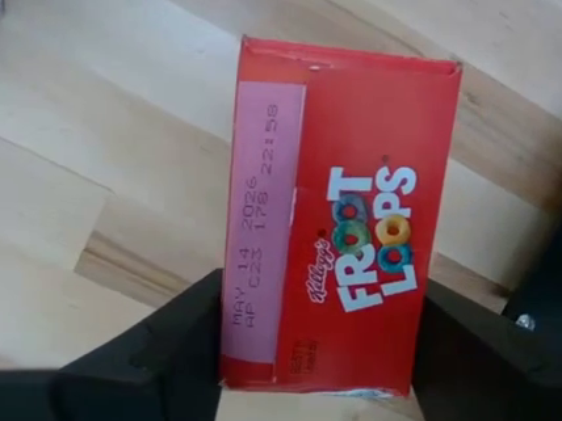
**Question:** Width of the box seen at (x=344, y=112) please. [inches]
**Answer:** 1.6in

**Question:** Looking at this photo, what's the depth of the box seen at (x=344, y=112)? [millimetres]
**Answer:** 81mm

